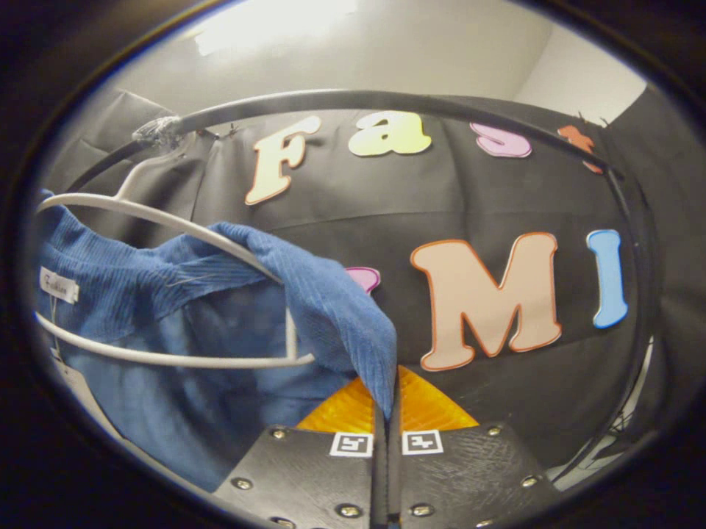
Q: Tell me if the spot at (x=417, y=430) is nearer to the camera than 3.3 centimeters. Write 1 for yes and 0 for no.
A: 0
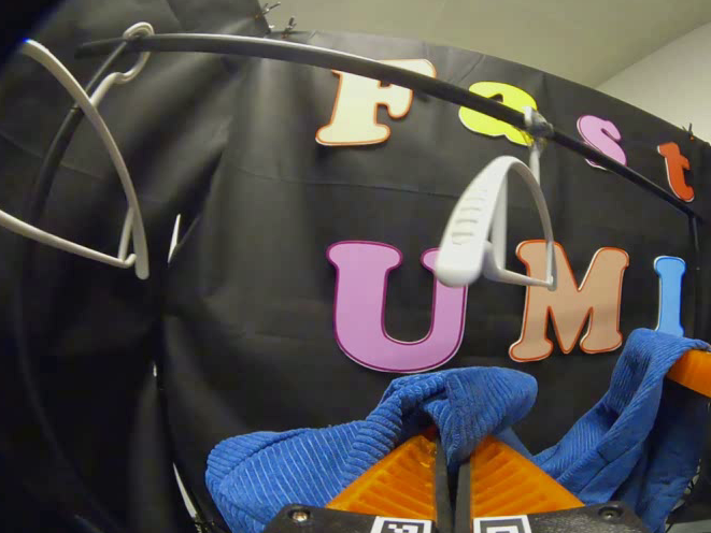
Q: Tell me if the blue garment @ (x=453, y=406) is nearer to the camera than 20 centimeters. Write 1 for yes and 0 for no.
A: 1
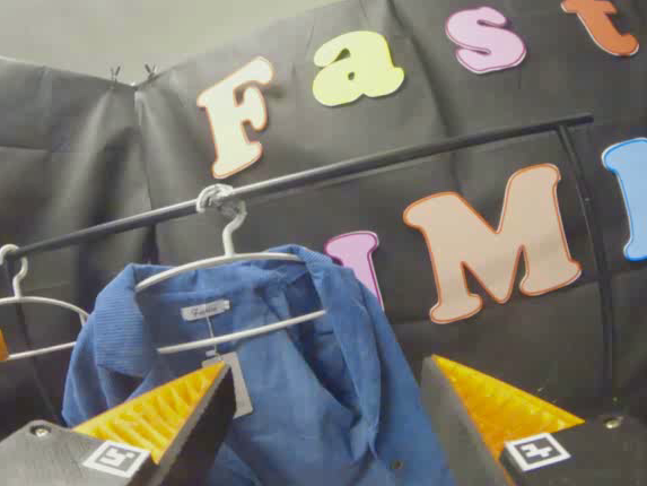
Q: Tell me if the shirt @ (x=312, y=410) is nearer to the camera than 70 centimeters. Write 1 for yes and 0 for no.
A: 1
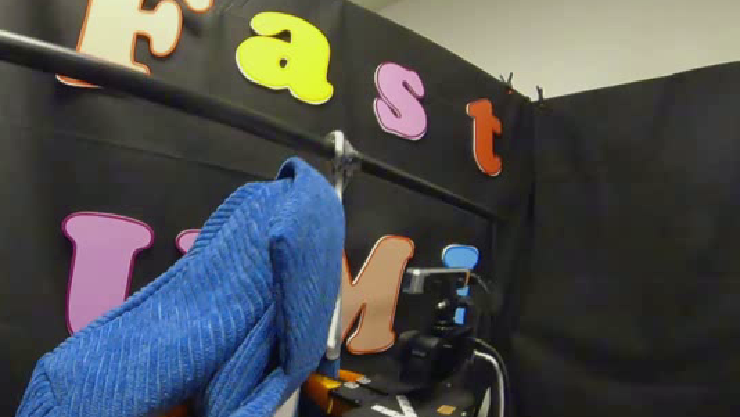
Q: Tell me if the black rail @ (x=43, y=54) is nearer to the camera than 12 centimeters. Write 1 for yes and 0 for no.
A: 0
